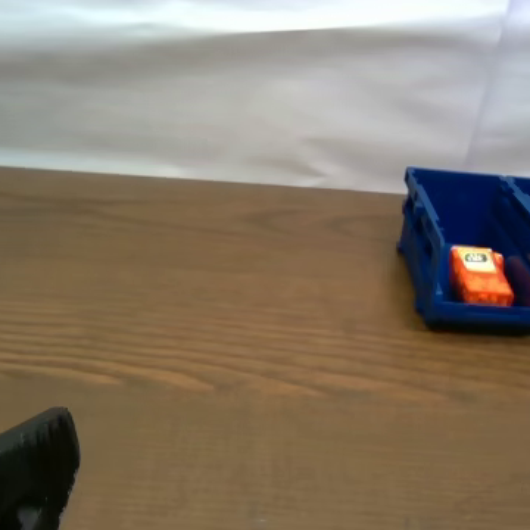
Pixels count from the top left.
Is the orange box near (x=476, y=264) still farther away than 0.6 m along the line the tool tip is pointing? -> no
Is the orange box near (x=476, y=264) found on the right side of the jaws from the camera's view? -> yes
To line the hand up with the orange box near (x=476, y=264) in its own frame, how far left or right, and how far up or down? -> right 0.128 m, down 0.098 m
